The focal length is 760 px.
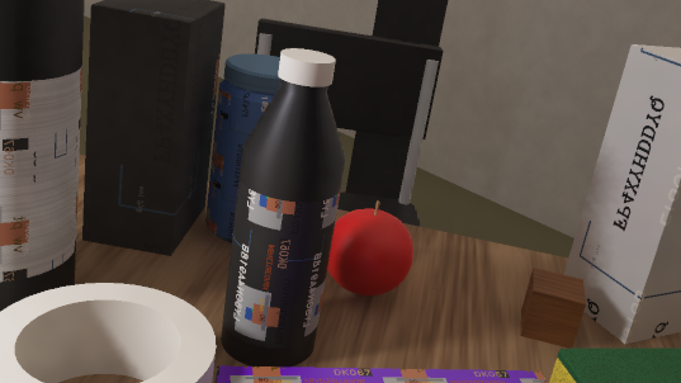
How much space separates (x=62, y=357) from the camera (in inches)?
16.53

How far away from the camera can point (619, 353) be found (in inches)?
18.28

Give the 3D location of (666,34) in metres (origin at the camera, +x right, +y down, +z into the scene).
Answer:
(1.143, -0.549, 2.572)

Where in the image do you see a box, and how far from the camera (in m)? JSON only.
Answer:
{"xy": [150, 117], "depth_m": 0.527}

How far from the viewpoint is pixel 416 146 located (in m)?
1.788

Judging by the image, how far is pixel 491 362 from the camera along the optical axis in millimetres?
500

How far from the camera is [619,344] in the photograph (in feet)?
1.783

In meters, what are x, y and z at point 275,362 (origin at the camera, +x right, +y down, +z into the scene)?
(-0.038, 0.102, 0.459)

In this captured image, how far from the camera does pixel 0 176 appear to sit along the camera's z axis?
0.409 m

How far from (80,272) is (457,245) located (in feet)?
0.999

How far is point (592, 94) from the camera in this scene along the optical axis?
9.188ft

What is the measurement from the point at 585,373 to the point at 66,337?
29.1cm

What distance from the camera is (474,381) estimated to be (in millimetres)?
416
